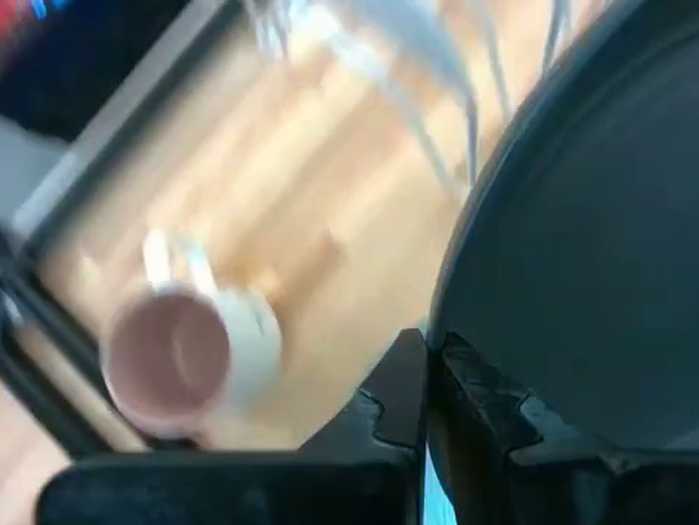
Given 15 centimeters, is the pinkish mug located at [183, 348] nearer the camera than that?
no
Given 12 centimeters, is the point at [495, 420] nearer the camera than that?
yes
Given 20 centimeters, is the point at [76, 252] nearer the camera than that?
no
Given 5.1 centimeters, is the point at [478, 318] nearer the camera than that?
no
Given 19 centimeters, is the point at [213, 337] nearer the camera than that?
no
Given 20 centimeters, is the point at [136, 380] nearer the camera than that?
no
